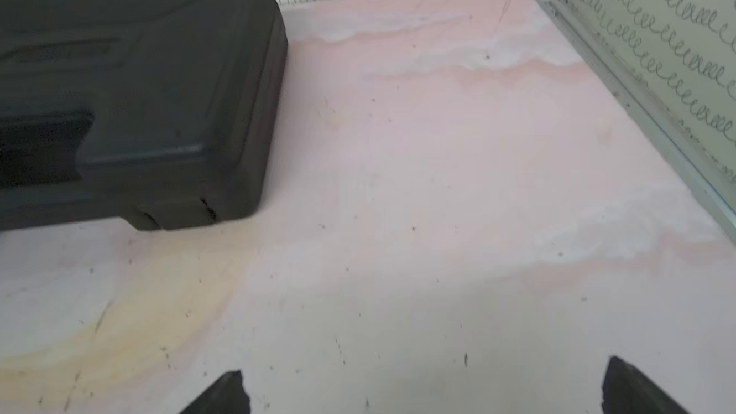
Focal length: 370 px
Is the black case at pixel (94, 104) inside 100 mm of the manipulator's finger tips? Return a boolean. False
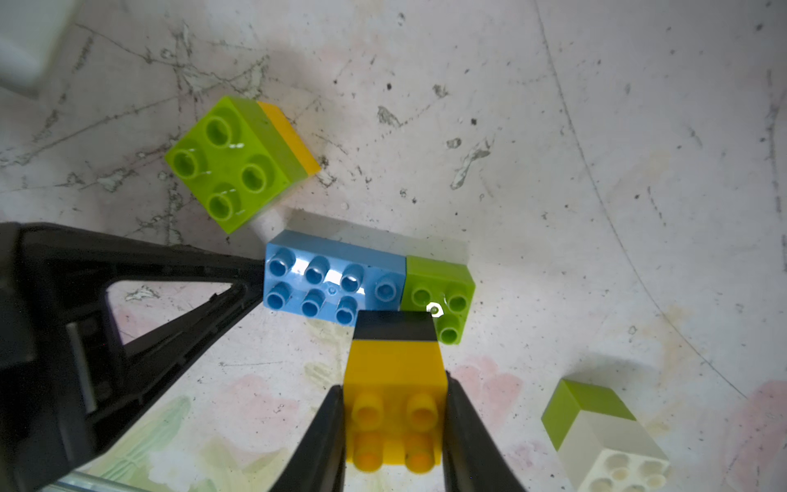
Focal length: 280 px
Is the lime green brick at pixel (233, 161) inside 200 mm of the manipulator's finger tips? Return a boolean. True
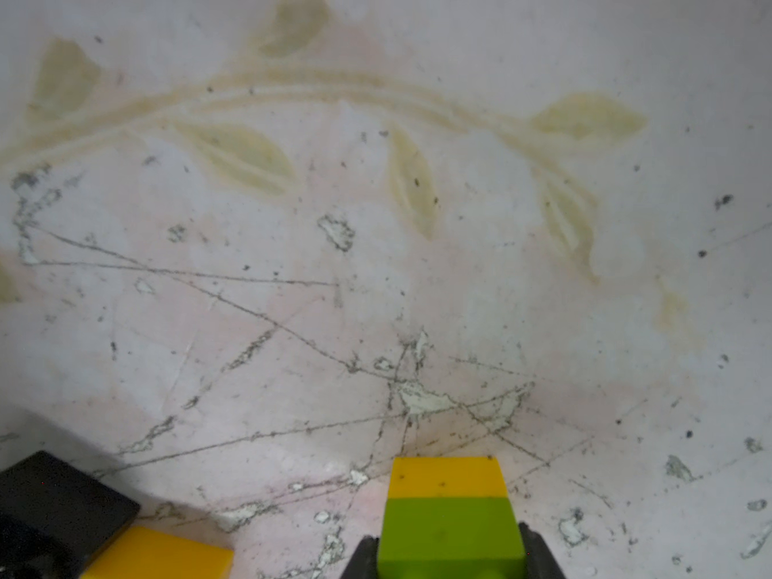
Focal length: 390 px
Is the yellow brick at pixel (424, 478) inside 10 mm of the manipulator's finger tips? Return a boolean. False
